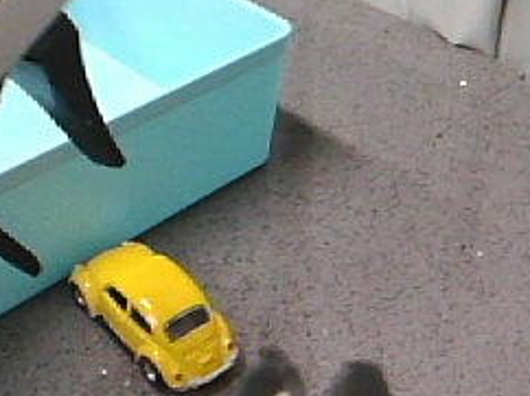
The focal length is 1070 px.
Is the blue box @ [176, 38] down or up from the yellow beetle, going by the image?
Up

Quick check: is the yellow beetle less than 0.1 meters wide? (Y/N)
Y

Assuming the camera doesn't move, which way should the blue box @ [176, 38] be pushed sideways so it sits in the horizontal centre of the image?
Right

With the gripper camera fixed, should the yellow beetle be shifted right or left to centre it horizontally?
Right

